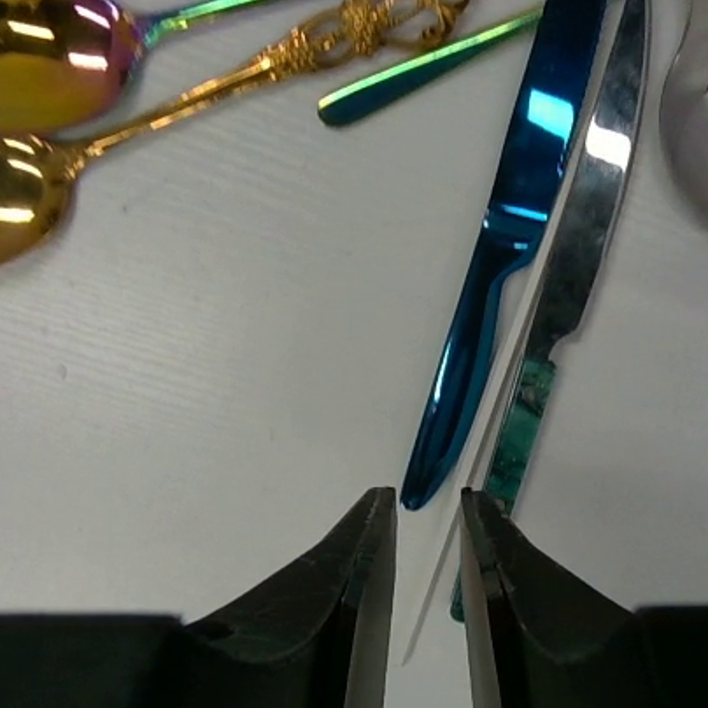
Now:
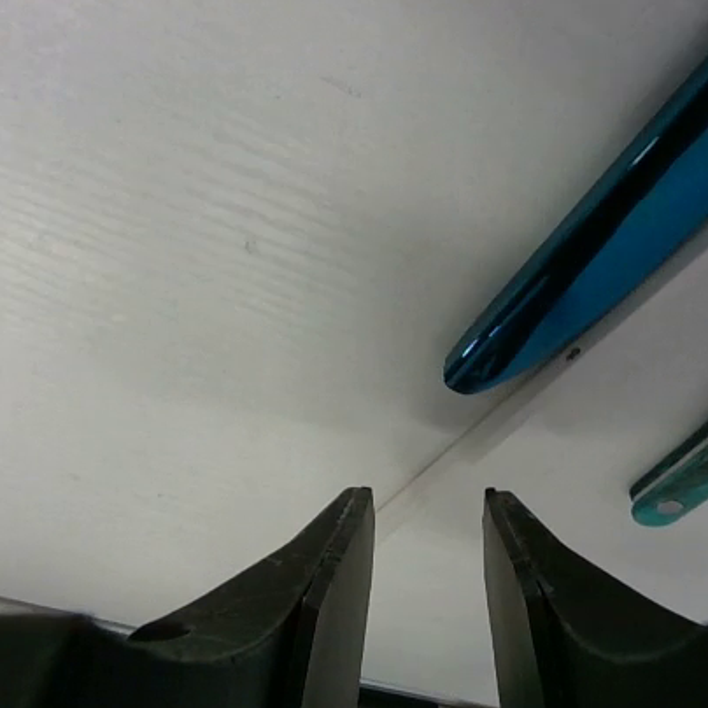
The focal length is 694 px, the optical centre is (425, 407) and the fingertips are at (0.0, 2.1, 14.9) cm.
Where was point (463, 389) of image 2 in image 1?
[414, 507]
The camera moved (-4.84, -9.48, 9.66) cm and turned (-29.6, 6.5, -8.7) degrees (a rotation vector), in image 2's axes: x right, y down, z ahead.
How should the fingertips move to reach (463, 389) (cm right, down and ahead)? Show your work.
In image 1: (414, 507)
Lens distortion: small
Without the rotation = (414, 507) rotated by (29.6, -6.5, 8.7) degrees = (343, 126)
Parallax in y = 126 - 389 = -263 px
Pixels from centre = 126 - 407 = -281 px
Depth = (focal length * move down - pixels from centre * move ahead) / parallax = (694 * (-9.48) - (-281) * 9.66) / (-263) = (-6579.12 - (-2714.46)) / (-263) = -3864.66 / (-263) = 14.7 cm
Right of the camera = (x - centre x) * depth / focal length = (463 - 425) * 14.7 / 694 = 0.8 cm
Down from the camera = (y - centre y) * depth / focal length = (389 - 407) * 14.7 / 694 = -0.4 cm
From the fingertips = (right, down, depth) - fingertips = (0.8, -0.4, 14.7) - (0.0, 2.1, 14.9) = (0.8, -2.5, -0.2) cm
Would the fingertips close on that exact spot? no
